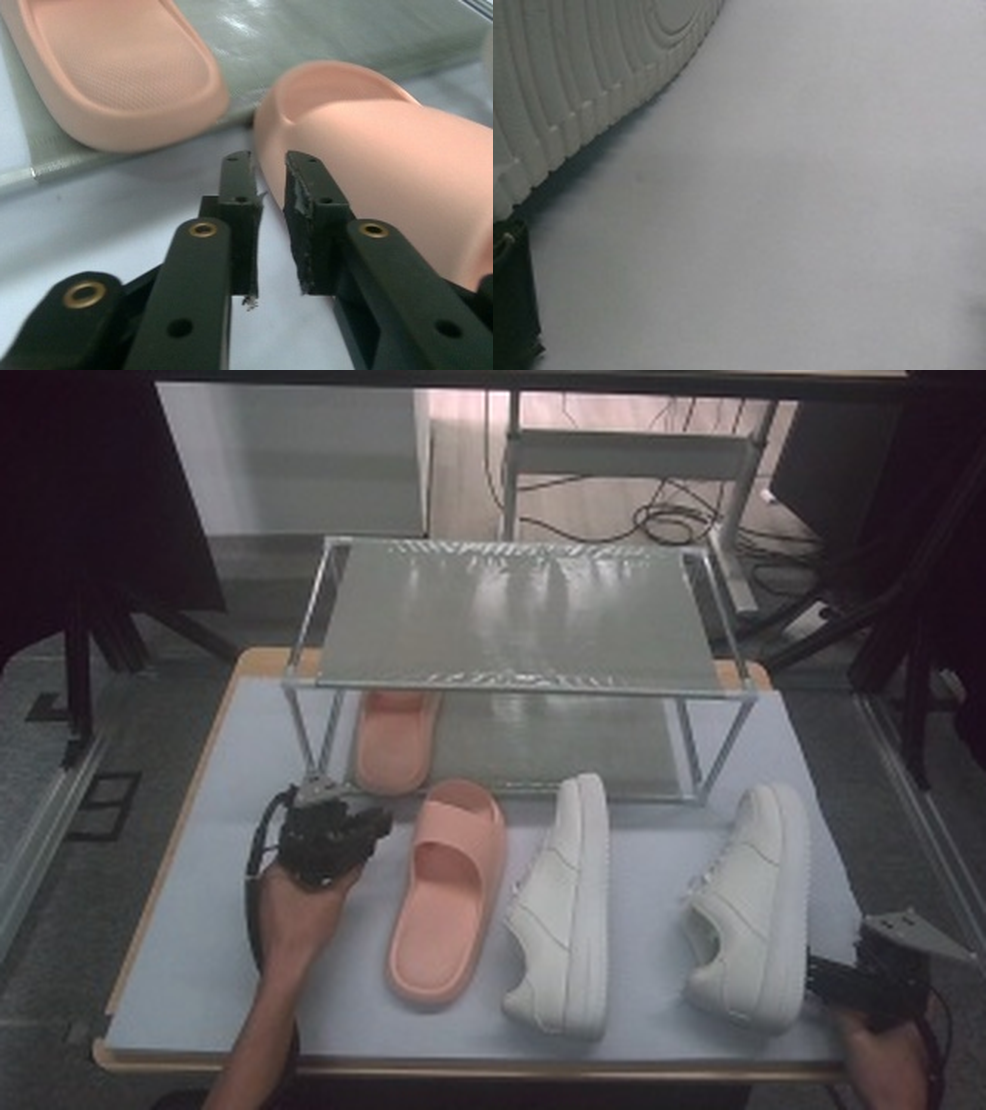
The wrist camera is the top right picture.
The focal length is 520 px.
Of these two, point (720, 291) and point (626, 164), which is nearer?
point (720, 291)

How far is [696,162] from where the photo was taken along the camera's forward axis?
0.13 meters

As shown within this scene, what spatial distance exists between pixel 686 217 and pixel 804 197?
0.03 metres

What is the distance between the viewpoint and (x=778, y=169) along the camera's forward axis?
12.9 cm

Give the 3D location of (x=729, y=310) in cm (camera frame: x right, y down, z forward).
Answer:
(-0.2, 2.6, 10.5)

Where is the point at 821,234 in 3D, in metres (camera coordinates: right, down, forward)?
(0.018, 0.011, 0.117)

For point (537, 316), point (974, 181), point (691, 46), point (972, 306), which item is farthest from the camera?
point (691, 46)

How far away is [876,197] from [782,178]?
0.074 ft

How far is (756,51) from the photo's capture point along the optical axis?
0.16 meters

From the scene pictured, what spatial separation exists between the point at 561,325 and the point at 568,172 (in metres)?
0.04

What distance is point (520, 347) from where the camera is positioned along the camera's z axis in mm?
78

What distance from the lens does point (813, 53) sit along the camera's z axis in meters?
0.16

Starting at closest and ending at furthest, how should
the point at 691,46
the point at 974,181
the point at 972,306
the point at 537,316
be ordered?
the point at 537,316 < the point at 972,306 < the point at 974,181 < the point at 691,46

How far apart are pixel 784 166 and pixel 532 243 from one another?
61 mm

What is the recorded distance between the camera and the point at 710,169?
12.8cm

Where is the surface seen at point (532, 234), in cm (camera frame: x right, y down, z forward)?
(-4.6, 1.1, 11.5)

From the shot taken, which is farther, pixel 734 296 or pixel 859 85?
pixel 859 85

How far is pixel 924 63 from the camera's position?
6.11 inches

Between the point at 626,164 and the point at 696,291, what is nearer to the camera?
the point at 696,291

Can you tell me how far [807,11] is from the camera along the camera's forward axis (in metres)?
0.17

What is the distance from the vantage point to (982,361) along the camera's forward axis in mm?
100

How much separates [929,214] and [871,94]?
41 mm

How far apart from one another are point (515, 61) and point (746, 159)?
0.204 ft
